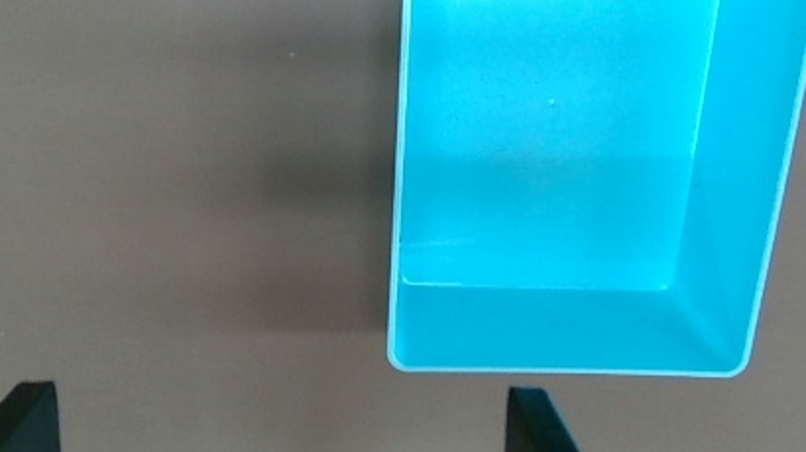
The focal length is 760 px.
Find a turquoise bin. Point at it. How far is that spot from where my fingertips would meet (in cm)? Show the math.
Where the fingertips would meet: pixel (290, 405), depth ≈ 16.4 cm
Turquoise bin: pixel (608, 26), depth ≈ 53.9 cm
Ahead = object depth − fingertip depth = 53.9 − 16.4 = 37.5 cm
Right of the fingertips ≈ 20.1 cm
Down from the fingertips ≈ -13.2 cm
Total distance = √(ahead² + right² + down²) = √(37.5² + 20.1² + (-13.2)²) = 44.5 cm
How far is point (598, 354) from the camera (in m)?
0.519
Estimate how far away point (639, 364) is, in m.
0.510
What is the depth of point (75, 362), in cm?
62.3
